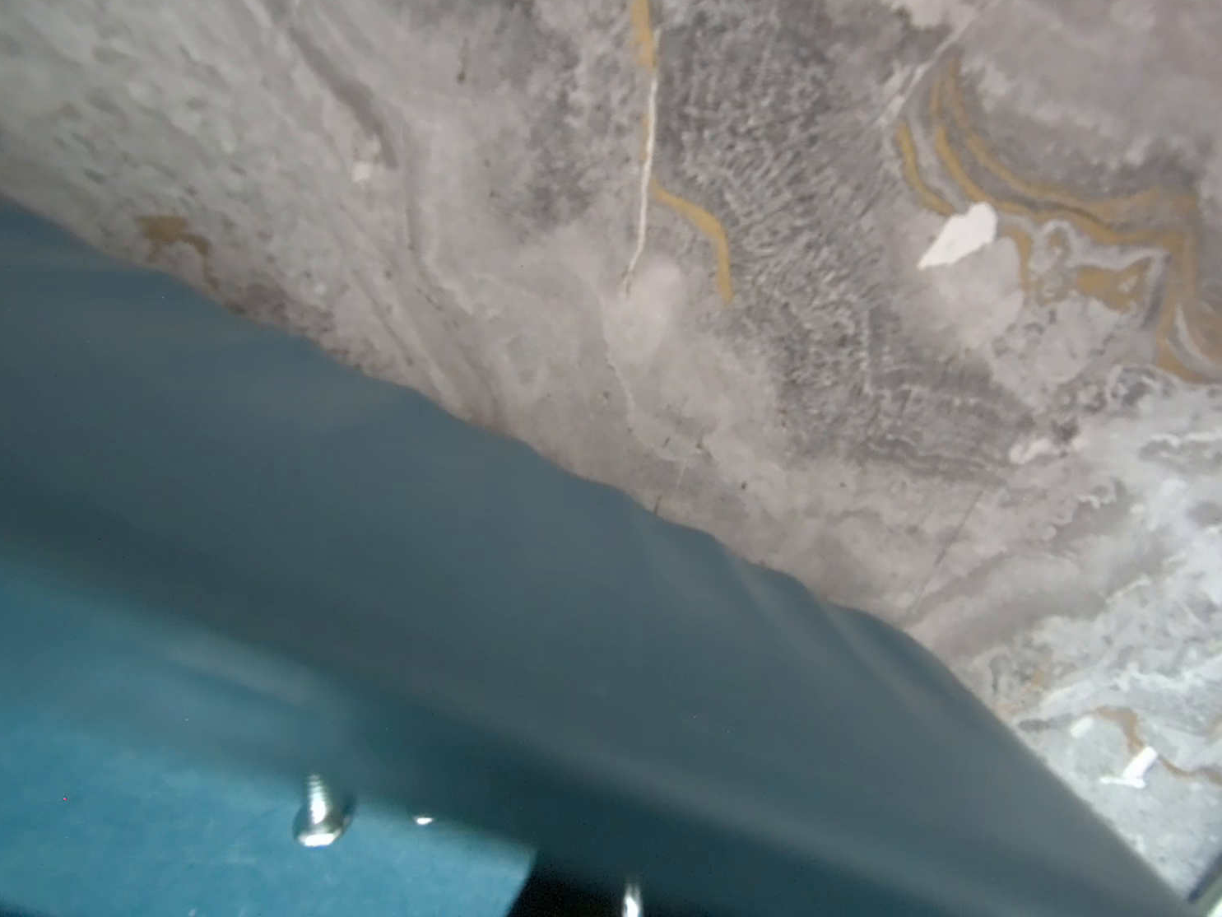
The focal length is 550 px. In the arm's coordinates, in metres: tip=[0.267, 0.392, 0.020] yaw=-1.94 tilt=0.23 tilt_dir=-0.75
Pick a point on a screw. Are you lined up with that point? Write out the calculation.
Screw: at (315, 826)
Where the gripper would land: (640, 691)
Gap right in the image: about -0.059 m
Gap up in the image: about -0.020 m
Image right, in the arm's axes = (cos(yaw), sin(yaw)) = (cos(-1.94), sin(-1.94)) = (-0.361, -0.933)
Image up, in the arm's axes = (-sin(yaw), cos(yaw)) = (0.933, -0.361)
Move = gap right * image right + gap up * image up = -0.059 * (-0.361, -0.933) + (-0.020) * (0.933, -0.361) = (0.003, 0.062) m
Target = tip + move = (0.267, 0.392) + (0.003, 0.062) = (0.270, 0.454) m
Distance to move = sqrt(0.003^2 + 0.062^2) = 0.062 m
Lined up (within 0.02 m)? 0.062 >= 0.02, so no
